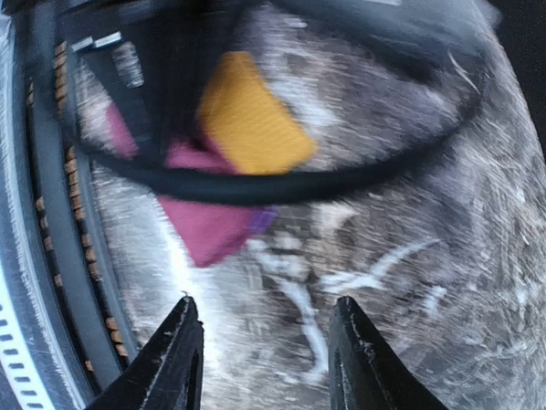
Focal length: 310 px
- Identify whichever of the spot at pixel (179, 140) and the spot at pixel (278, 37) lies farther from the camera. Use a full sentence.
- Between the spot at pixel (179, 140) and the spot at pixel (278, 37), the more distant from the lens is the spot at pixel (278, 37).
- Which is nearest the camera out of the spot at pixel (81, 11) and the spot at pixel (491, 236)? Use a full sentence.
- Of the spot at pixel (81, 11) and the spot at pixel (491, 236), the one in front from the camera's view is the spot at pixel (81, 11).
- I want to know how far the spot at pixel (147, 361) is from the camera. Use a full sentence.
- The camera sees the spot at pixel (147, 361) at a depth of 0.051 m.
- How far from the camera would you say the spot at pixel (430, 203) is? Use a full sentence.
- Measured from the camera, the spot at pixel (430, 203) is 0.162 m away.
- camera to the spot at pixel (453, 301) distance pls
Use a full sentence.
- The z-distance from the camera to the spot at pixel (453, 301) is 0.161 m.
